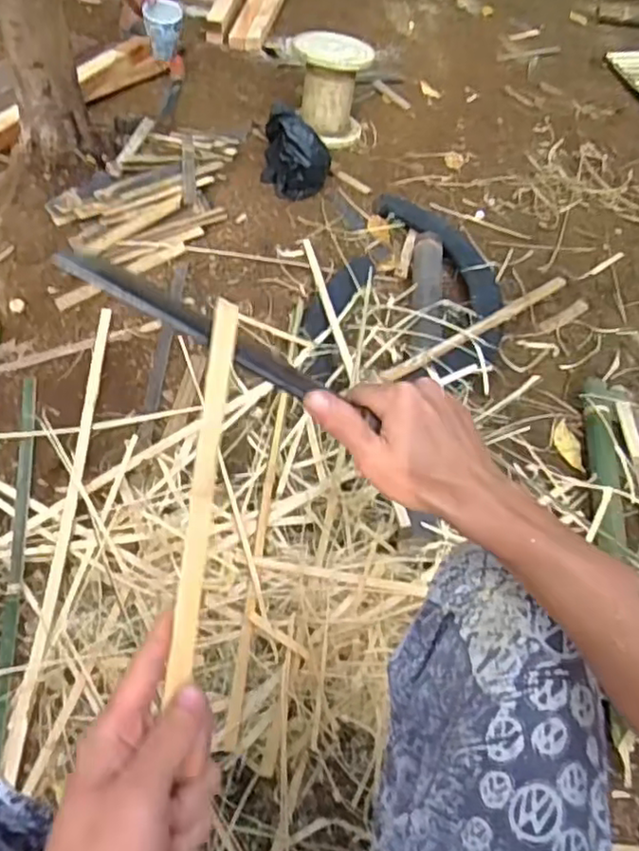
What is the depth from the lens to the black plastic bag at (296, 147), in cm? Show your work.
Edge pixels: (293, 110), (293, 201)
True size across the line of sight ≈ 20.0 cm
Apparent size = 201 - 110 = 91 px
Focal length ≈ 630 px
Distance from the camera = focal length · true size / apparent size = 630 · 20.0 / 91 = 138.5 cm
